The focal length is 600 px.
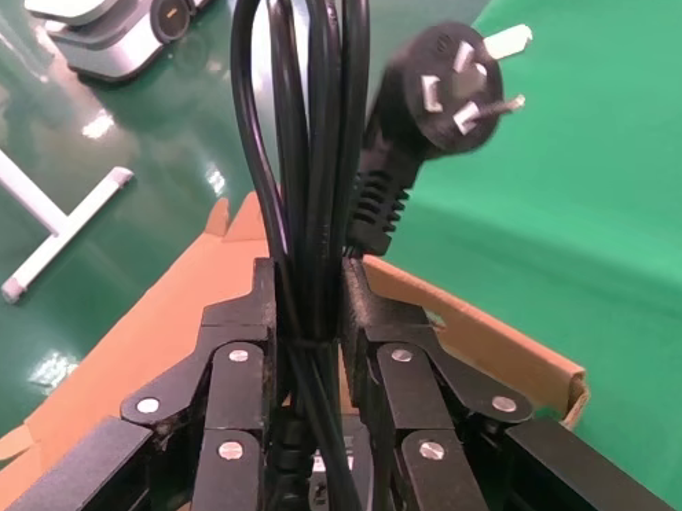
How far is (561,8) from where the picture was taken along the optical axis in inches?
19.44

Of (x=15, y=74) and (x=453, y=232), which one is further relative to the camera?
(x=15, y=74)

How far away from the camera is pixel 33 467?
0.431 meters

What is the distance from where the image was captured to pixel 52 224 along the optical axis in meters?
1.531

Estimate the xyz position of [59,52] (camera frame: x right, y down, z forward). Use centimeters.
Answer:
(-108.1, -78.1, 220.6)

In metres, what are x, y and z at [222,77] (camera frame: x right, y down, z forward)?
(-0.377, -0.558, 1.861)

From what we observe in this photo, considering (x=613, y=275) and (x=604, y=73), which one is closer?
(x=613, y=275)

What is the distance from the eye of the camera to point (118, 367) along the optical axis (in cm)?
47.7

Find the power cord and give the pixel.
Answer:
[310, 144]

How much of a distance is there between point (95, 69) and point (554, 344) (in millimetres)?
2029

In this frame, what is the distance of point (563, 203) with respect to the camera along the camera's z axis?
0.402m

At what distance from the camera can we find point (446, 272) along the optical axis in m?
0.402

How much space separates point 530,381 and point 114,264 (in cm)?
140.8

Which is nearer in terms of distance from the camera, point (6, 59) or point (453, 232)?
point (453, 232)

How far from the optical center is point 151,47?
1978 mm

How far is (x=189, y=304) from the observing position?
49.0cm

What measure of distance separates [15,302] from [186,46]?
40.35 inches

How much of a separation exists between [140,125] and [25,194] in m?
0.504
